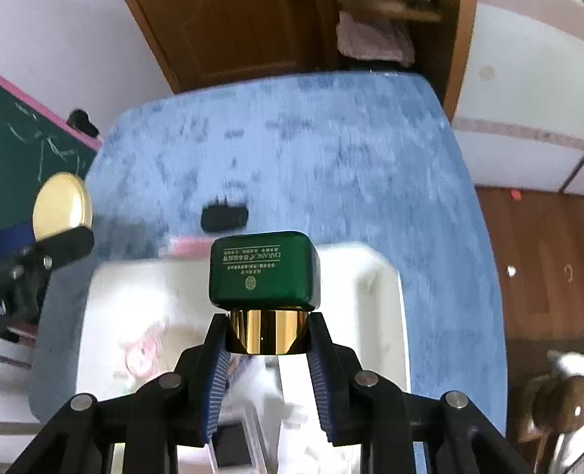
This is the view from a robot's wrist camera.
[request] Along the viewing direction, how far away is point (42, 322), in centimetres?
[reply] 35.4 centimetres
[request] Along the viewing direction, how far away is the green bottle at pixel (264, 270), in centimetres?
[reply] 9.1 centimetres
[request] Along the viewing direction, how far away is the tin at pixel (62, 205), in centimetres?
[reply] 14.6 centimetres
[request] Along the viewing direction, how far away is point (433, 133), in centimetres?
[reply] 40.5 centimetres
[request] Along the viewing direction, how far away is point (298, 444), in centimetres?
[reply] 22.4 centimetres
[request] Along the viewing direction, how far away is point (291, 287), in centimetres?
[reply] 9.0 centimetres
